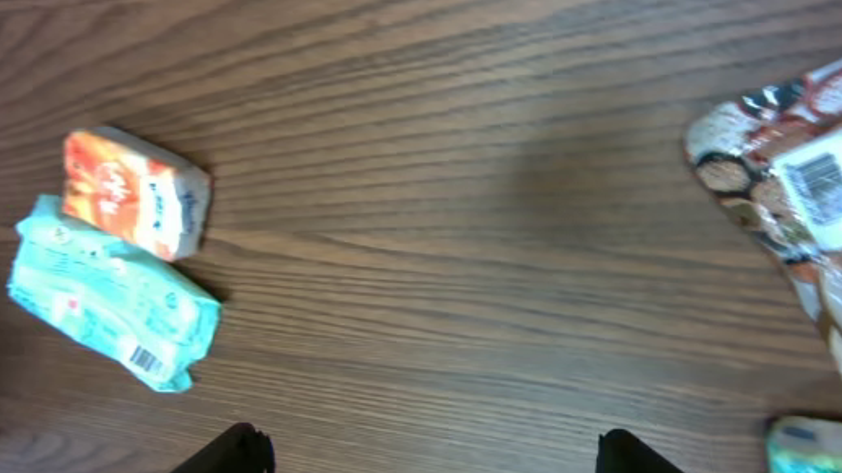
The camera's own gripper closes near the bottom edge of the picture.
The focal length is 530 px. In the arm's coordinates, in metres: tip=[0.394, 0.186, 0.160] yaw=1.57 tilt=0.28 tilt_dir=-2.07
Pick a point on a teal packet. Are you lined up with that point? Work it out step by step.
Teal packet: at (93, 285)
Where the gripper would land: (532, 235)
Error right in the image ≈ -0.246 m
Error up in the image ≈ -0.040 m
Image right, in the arm's axes = (cos(yaw), sin(yaw)) = (cos(1.57), sin(1.57)) = (0.001, 1.000)
Image up, in the arm's axes = (-sin(yaw), cos(yaw)) = (-1.000, 0.001)
Move = error right * image right + error up * image up = -0.246 * (0.001, 1.000) + (-0.040) * (-1.000, 0.001) = (0.040, -0.246) m
Goal = tip + move = (0.394, 0.186) + (0.040, -0.246) = (0.434, -0.060) m
Length of the move = sqrt(0.040^2 + (-0.246)^2) = 0.249 m
Lined up (within 0.02 m)? 0.249 >= 0.02, so no
